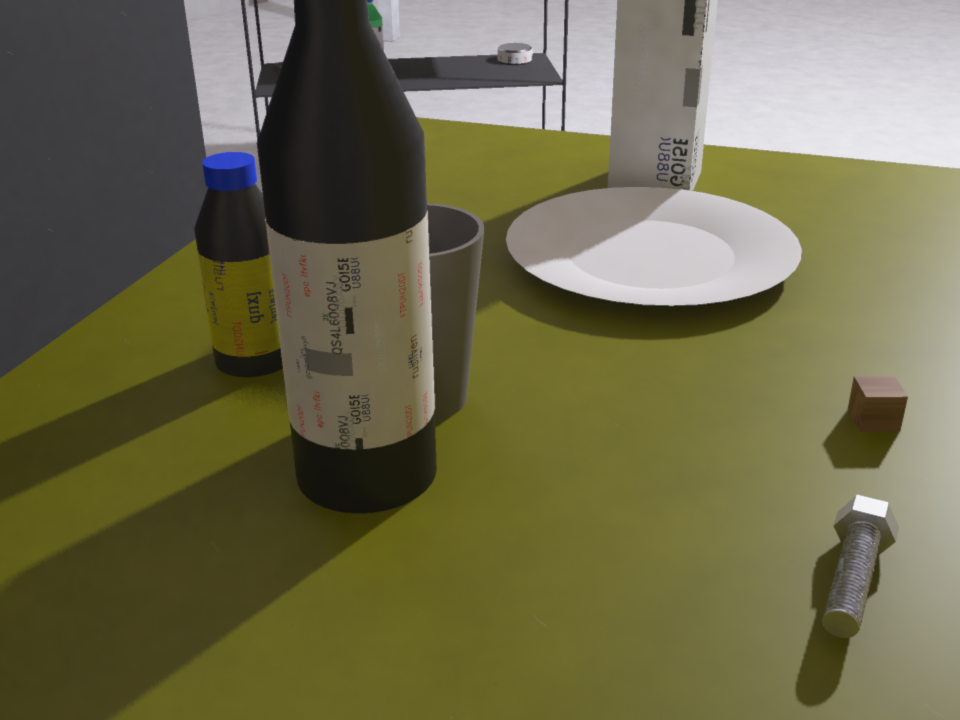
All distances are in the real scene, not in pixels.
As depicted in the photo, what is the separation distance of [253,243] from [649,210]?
0.372 metres

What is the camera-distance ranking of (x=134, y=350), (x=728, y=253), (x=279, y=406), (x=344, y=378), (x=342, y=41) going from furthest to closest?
(x=728, y=253) > (x=134, y=350) > (x=279, y=406) > (x=344, y=378) > (x=342, y=41)

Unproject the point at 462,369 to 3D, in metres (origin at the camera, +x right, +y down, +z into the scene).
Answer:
(-0.010, 0.005, 0.617)

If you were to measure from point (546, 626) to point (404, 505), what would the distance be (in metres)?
0.112

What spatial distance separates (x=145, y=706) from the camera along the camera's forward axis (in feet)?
1.446

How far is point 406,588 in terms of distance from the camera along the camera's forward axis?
50.0 centimetres

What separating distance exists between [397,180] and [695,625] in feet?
0.779

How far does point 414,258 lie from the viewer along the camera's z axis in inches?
19.59

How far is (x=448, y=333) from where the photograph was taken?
59.2cm

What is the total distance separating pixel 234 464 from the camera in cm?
58.8

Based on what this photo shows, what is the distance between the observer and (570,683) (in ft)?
1.473

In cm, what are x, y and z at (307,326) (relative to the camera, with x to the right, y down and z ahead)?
(-8.0, -1.6, 50.0)

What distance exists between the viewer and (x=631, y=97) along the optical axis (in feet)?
2.907

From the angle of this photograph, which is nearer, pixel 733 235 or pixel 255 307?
pixel 255 307

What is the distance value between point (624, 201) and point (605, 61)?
3.028 m

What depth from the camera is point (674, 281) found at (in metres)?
0.771

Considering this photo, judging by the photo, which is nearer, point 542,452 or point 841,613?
point 841,613

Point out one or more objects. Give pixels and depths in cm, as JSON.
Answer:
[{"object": "block", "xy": [877, 403], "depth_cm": 60.0}, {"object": "plate", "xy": [653, 246], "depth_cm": 82.5}]
